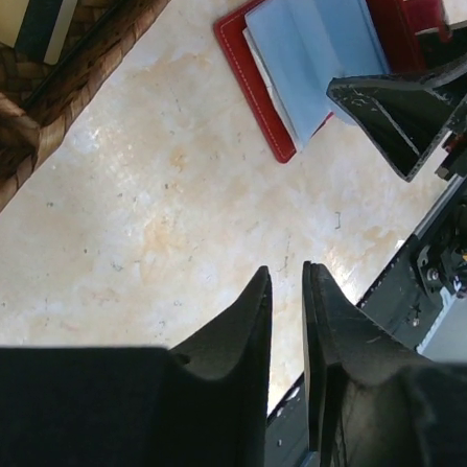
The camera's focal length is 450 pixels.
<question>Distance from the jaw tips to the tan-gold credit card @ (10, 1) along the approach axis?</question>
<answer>4.7in</answer>
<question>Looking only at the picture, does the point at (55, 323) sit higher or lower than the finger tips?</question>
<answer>lower</answer>
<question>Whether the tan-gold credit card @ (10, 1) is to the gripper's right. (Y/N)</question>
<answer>N</answer>
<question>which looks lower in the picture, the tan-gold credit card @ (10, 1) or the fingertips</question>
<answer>the fingertips</answer>
